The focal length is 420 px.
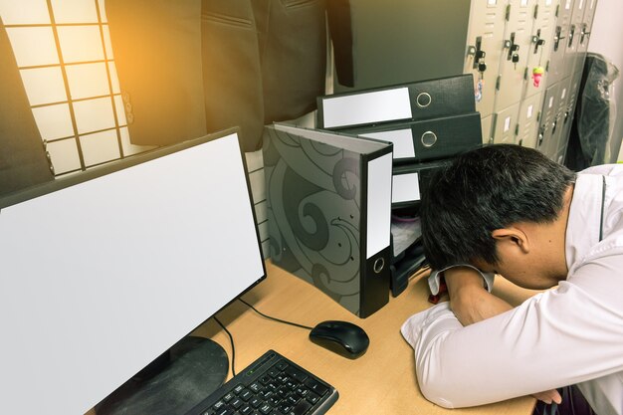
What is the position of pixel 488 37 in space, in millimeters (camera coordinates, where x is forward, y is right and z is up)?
(1370, 575, 554)

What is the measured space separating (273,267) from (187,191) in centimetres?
52

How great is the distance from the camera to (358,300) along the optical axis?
916 mm

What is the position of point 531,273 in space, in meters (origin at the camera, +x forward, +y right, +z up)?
(0.82, 0.43, -0.13)

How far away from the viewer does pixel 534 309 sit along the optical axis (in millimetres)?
653

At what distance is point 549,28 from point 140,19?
6.48 ft

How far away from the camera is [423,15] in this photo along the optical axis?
47.8 inches

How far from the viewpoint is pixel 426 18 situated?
122 centimetres

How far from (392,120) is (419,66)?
0.31 metres

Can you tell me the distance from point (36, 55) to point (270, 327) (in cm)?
68

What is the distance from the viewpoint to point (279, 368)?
0.74 m

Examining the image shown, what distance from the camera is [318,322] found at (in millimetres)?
919

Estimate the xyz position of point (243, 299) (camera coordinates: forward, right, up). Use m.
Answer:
(1.00, -0.16, -0.22)

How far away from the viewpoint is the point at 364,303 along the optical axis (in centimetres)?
91

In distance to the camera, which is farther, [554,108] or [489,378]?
[554,108]

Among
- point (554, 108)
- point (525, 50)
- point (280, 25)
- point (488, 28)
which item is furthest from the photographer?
point (554, 108)

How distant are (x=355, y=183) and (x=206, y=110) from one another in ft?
1.20

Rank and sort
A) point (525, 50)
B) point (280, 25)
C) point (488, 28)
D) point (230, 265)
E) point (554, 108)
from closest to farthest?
point (230, 265) < point (280, 25) < point (488, 28) < point (525, 50) < point (554, 108)

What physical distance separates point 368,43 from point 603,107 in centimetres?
223

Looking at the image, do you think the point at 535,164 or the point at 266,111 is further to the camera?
the point at 266,111

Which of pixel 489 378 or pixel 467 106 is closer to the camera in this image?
pixel 489 378

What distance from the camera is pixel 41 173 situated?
25.4 inches

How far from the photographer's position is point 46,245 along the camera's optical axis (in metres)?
0.50
